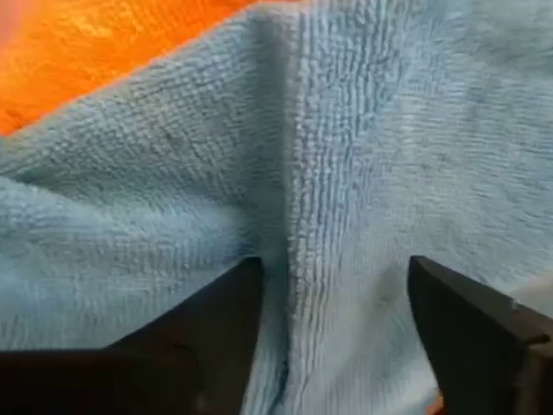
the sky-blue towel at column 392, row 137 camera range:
96 millimeters
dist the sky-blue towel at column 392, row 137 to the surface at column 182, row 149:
53 millimeters
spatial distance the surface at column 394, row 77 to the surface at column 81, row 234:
83 millimeters
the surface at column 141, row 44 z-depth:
93 millimeters
